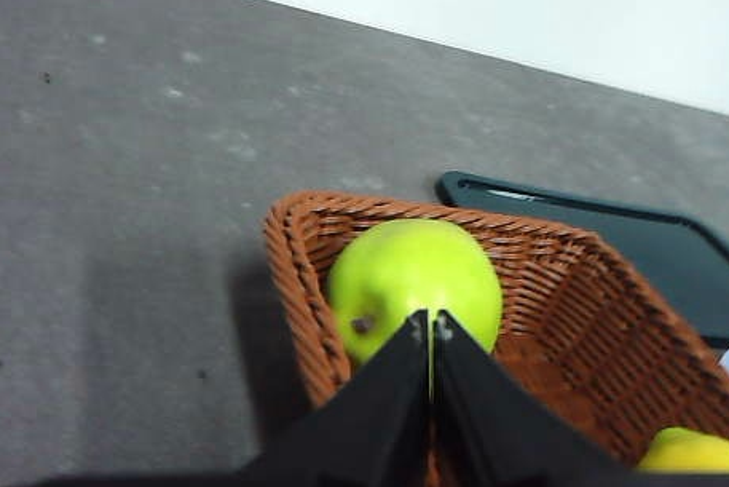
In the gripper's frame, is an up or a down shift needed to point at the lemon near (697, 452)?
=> In the tool frame, pointing straight at the lemon near (697, 452) requires the gripper to move down.
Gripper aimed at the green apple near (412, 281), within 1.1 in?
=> No.
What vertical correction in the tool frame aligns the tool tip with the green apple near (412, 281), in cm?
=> Move the gripper 5.3 cm down.
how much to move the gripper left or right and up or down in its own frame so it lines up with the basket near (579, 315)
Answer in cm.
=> Move 7.7 cm to the right and 12.2 cm down.
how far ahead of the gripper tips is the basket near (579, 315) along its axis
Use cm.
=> About 21.5 cm.
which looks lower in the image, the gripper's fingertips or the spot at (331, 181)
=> The gripper's fingertips are lower in the image.
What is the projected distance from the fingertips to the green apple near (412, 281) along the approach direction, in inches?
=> Approx. 4.7 in.
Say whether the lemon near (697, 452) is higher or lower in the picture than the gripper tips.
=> In the picture, the lemon near (697, 452) appears lower than the gripper tips.
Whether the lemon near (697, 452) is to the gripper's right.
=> Yes.
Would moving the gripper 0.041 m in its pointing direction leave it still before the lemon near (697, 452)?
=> Yes.
